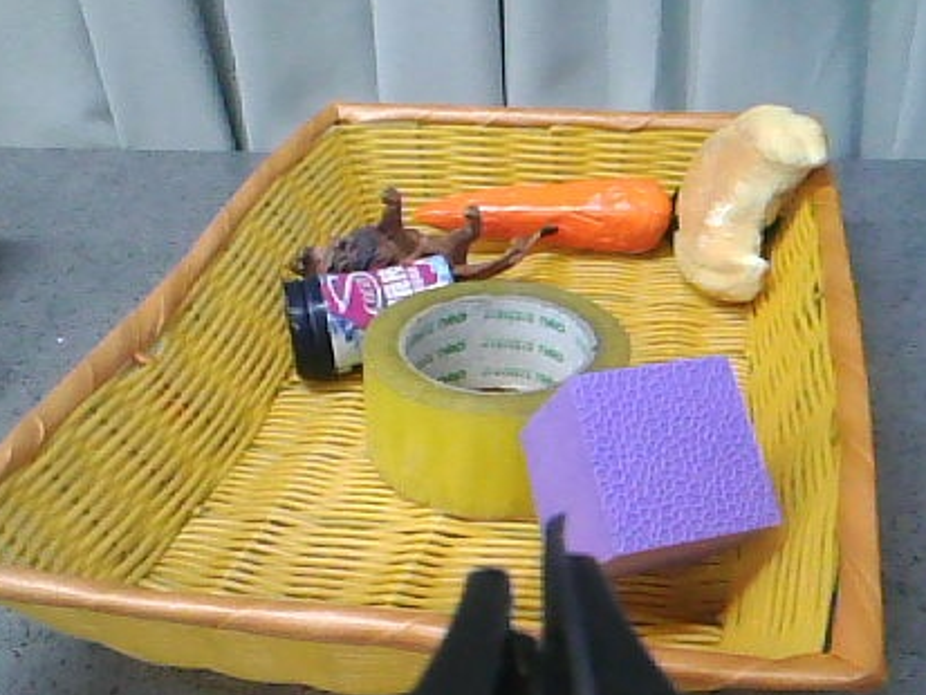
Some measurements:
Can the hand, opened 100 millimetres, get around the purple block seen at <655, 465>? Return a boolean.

true

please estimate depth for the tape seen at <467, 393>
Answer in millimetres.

About 419 millimetres.

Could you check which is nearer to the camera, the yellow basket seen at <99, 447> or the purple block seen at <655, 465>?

That would be the purple block.

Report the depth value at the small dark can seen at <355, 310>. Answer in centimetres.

The small dark can seen at <355, 310> sits about 50.0 centimetres away.

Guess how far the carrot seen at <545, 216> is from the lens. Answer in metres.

The depth is 0.605 metres.

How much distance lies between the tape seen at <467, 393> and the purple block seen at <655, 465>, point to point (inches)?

I'd say 3.6 inches.

